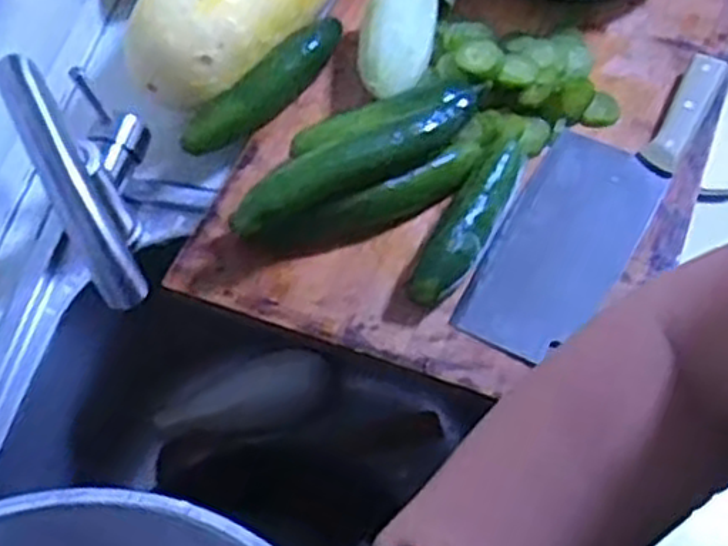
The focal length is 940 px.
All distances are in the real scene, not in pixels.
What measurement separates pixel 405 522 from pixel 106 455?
506 mm

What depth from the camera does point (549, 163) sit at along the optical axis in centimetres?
65.6

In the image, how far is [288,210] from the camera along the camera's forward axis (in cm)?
62.2

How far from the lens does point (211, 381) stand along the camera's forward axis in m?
0.807

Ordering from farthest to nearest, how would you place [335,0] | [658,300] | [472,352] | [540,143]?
1. [335,0]
2. [540,143]
3. [472,352]
4. [658,300]

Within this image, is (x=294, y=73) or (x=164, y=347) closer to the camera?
(x=294, y=73)

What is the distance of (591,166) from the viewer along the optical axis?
660 millimetres

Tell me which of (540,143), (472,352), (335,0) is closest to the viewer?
(472,352)

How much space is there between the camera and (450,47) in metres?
0.725

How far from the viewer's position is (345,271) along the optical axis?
0.643m

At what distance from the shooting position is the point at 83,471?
2.663 feet

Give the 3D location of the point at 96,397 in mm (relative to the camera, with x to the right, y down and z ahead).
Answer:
(-219, 102, 792)

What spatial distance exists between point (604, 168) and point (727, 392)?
0.347 metres

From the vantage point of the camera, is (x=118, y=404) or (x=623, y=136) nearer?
(x=623, y=136)

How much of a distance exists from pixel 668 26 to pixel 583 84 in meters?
0.111

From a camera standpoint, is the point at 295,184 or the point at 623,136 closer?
the point at 295,184

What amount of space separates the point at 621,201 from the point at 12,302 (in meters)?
0.435

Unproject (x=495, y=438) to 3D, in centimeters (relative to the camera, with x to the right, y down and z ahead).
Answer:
(5.1, 6.4, 36.1)

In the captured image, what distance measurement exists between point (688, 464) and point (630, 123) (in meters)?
0.398

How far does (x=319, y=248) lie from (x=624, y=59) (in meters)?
0.287

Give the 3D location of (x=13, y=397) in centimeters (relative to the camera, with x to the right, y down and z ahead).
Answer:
(-23.3, 8.3, 65.1)

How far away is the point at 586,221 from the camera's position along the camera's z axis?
0.637 metres

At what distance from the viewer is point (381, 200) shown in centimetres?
64.8
